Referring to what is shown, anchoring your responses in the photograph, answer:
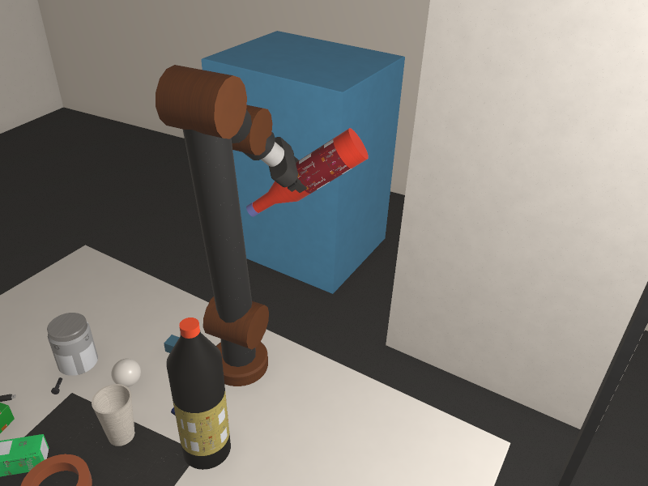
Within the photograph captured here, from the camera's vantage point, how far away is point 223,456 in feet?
3.367

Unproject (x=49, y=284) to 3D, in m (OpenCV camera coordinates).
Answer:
(-0.685, 0.104, 1.426)

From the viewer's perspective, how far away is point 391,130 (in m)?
2.714

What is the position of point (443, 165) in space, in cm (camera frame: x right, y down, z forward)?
(39.8, -25.7, 190.0)

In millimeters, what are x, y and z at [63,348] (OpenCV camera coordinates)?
(-518, 210, 1136)

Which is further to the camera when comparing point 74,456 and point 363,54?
point 363,54

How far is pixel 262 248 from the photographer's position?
2840mm

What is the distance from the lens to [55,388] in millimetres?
1141

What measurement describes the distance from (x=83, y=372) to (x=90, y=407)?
93 millimetres

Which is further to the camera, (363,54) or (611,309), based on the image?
(363,54)

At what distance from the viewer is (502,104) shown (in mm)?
1700

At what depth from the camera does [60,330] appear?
113.8cm

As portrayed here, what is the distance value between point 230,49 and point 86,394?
1.841 m

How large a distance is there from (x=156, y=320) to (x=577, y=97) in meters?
1.264

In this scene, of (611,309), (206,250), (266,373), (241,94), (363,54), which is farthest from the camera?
(363,54)

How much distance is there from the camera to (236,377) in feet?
3.799

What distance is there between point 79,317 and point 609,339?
1624mm

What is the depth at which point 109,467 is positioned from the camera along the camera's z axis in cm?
101.7

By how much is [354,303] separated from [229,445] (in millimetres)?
1677

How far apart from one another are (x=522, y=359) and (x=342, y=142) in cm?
132.2

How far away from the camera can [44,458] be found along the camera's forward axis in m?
1.013

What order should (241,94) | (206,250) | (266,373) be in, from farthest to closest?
(266,373) > (206,250) > (241,94)
